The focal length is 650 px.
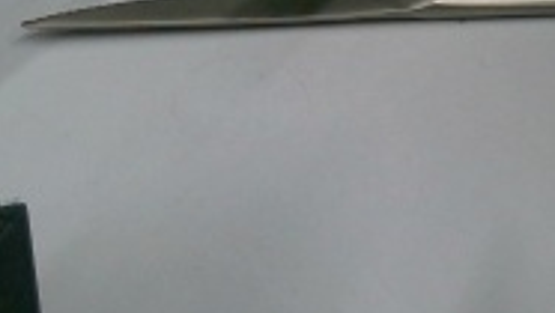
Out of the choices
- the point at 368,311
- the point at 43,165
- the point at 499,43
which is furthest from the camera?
the point at 499,43

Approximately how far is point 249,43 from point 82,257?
0.288ft

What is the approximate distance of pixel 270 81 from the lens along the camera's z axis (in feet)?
0.643

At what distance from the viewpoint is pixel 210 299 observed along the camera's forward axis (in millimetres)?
149

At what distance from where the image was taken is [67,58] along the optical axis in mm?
197

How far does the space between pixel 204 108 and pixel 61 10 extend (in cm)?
6.4

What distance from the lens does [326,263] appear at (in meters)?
0.157

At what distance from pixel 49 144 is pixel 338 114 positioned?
8.1cm

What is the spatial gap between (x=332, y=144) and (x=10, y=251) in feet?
0.379

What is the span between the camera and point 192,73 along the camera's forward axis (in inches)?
7.73

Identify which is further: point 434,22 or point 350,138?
point 434,22

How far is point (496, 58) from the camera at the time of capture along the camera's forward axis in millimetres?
210

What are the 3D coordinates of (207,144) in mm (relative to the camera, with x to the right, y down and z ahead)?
(-19, -3, 179)

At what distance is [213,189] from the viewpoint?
169 mm

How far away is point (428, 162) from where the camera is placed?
0.180 meters

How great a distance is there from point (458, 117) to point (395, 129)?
0.067 feet

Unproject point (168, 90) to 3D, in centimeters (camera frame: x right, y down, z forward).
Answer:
(-3.1, -1.9, 19.1)

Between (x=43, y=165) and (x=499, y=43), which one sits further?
(x=499, y=43)

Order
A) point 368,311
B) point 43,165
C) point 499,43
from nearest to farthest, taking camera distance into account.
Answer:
point 368,311 < point 43,165 < point 499,43

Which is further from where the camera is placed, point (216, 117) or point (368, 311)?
point (216, 117)

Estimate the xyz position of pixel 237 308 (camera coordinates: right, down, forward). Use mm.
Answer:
(-9, 35, 148)

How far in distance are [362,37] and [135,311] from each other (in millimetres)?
116

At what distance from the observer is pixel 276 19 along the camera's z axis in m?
0.211
